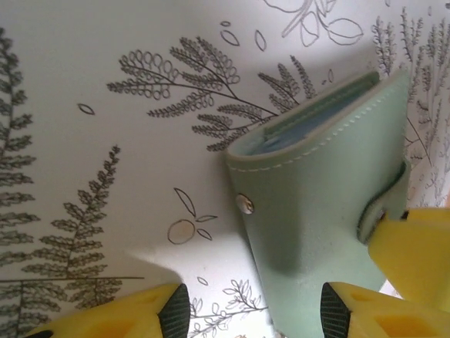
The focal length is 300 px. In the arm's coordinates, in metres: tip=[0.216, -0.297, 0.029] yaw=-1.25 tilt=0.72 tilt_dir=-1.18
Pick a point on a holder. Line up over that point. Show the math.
Holder: at (308, 224)
Spot straight below the gripper: (227, 273)
Offset right in the image ~ 0.018 m
Offset up in the image ~ 0.022 m
Image right, in the arm's axes = (cos(yaw), sin(yaw)) = (cos(-1.25), sin(-1.25)) = (0.315, -0.949)
Image up, in the arm's axes = (-sin(yaw), cos(yaw)) = (0.949, 0.315)
Move = offset right * image right + offset up * image up = 0.018 * (0.315, -0.949) + 0.022 * (0.949, 0.315) = (0.027, -0.010) m
Target = tip + move = (0.216, -0.297) + (0.027, -0.010) = (0.243, -0.307) m
Length of the move = sqrt(0.027**2 + (-0.010)**2) = 0.029 m
Lined up before the move (within 0.02 m)? 0.029 >= 0.02, so no
